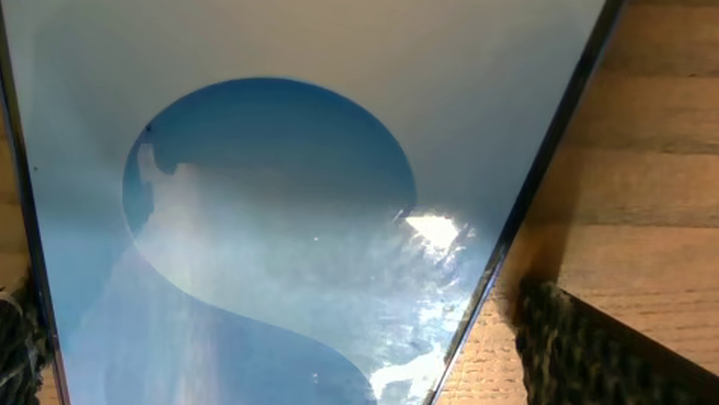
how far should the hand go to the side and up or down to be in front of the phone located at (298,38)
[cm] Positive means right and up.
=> (0.2, 5.7)
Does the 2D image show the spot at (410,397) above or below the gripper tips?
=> below
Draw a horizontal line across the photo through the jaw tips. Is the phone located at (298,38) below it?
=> no
